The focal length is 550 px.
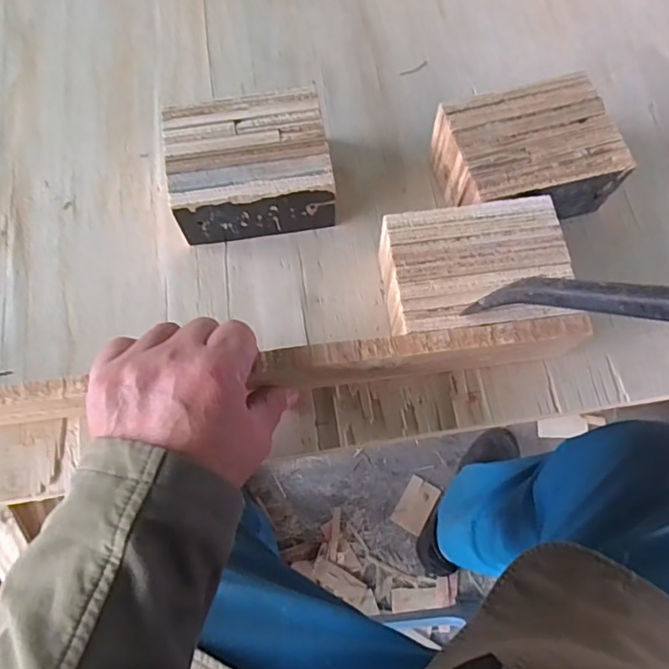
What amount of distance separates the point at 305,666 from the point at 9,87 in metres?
0.56

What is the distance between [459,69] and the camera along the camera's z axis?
504 mm

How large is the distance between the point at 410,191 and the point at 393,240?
10.0 centimetres

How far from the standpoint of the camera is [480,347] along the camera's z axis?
0.35 metres

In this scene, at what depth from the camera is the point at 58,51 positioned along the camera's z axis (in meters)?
0.52

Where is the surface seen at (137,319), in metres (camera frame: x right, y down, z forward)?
(-0.153, -0.011, 0.426)

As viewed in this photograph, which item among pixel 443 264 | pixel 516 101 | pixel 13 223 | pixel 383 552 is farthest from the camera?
pixel 383 552

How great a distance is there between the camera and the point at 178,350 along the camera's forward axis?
32.2 cm

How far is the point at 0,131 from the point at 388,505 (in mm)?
810

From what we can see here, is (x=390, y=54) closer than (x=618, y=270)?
No

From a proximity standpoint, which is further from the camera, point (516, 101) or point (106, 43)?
point (106, 43)

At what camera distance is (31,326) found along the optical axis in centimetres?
43.0

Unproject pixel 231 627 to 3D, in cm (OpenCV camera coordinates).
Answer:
(-8.0, 22.6, 42.3)

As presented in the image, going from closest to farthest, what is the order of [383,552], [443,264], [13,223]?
[443,264] < [13,223] < [383,552]

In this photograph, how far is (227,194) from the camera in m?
0.39

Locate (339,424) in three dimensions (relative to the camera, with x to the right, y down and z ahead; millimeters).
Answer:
(3, 65, 398)

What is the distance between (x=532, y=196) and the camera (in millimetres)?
388

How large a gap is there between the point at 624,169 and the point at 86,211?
42.5 centimetres

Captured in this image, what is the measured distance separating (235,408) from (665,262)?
0.36 metres

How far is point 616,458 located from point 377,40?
46.3 cm

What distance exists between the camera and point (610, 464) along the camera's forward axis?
532mm

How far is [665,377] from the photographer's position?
40.8cm

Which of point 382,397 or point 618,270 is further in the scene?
point 618,270
